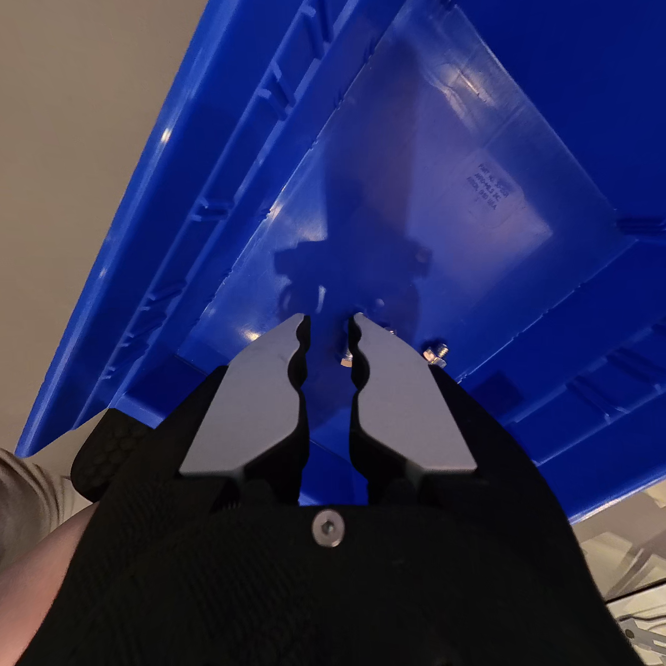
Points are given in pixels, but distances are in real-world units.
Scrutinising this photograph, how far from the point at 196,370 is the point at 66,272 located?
0.110 m

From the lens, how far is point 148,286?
0.113 meters

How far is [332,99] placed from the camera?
135 millimetres

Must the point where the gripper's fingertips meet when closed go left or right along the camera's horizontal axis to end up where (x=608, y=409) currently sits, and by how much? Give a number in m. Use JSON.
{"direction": "right", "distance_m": 0.134}

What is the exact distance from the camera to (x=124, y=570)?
0.157 feet

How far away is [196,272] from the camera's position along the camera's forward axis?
0.140 metres

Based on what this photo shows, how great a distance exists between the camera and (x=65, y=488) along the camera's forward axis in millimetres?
364

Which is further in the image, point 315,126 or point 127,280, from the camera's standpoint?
point 315,126

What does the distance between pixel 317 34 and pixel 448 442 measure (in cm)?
12.8

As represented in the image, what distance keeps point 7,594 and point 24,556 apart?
31mm

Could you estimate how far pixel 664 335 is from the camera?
13.3 centimetres

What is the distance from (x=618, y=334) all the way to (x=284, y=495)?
0.223m

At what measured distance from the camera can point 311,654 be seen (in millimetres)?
38

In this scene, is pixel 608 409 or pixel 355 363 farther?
pixel 608 409

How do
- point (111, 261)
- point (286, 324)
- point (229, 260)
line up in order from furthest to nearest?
point (229, 260) > point (286, 324) > point (111, 261)

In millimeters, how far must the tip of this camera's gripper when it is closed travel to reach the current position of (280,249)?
67

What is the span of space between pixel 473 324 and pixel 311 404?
0.139 m

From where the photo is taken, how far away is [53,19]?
139mm

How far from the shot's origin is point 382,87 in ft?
0.468

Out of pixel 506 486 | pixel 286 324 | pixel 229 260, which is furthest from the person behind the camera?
pixel 229 260

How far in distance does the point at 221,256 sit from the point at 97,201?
0.096m

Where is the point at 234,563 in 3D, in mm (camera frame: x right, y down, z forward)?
(-16, 38, 46)

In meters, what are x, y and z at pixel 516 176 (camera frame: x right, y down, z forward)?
(0.103, -0.088, 0.157)

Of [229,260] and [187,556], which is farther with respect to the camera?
[229,260]

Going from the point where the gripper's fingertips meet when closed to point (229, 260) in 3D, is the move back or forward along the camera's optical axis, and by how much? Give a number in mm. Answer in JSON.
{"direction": "forward", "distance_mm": 26}

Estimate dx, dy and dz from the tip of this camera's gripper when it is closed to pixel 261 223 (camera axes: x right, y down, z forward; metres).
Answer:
(-0.042, -0.062, 0.027)

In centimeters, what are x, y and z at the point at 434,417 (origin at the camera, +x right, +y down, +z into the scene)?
(2.8, 2.3, 7.7)
